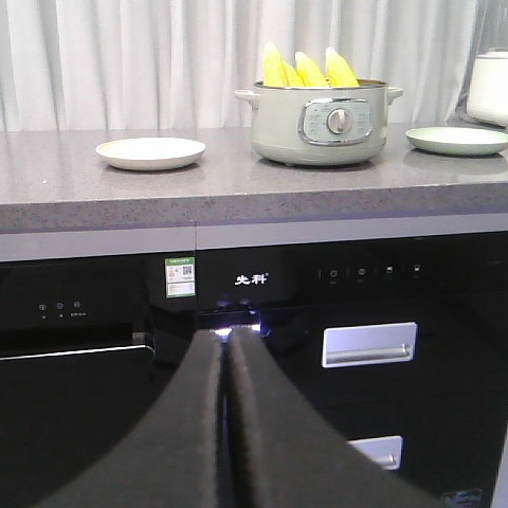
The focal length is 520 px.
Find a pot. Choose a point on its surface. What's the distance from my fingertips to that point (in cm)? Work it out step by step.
Where the fingertips would meet: pixel (224, 363), depth ≈ 12.0 cm
Pot: pixel (304, 126), depth ≈ 85.3 cm
Forward = object depth − fingertip depth = 85.3 − 12.0 = 73.3 cm
Right of the fingertips ≈ 13.1 cm
Down from the fingertips ≈ -20.2 cm
Straight-line distance = √(forward² + right² + down²) = √(73.3² + 13.1² + (-20.2)²) = 77.2 cm
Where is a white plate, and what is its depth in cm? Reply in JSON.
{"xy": [500, 140], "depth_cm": 102.9}
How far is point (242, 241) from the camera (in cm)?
79.7
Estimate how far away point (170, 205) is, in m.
0.753
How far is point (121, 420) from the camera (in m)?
0.863
